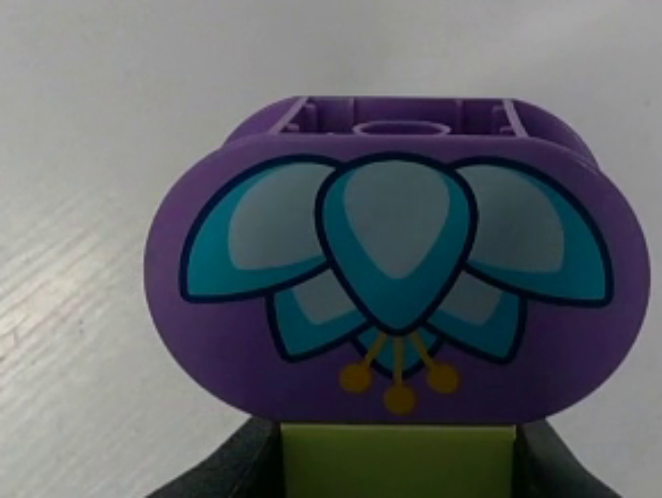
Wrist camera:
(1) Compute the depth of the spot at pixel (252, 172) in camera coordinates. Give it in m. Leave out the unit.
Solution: 0.112
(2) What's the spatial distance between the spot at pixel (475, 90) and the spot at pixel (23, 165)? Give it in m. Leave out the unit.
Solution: 0.149
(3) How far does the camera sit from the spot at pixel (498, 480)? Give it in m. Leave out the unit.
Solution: 0.121
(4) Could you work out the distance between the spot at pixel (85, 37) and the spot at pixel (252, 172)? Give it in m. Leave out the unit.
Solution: 0.206
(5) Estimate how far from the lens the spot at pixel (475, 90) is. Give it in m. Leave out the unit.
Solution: 0.309
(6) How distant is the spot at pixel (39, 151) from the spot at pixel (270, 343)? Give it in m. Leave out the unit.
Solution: 0.201
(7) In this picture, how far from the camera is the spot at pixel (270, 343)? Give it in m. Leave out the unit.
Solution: 0.117
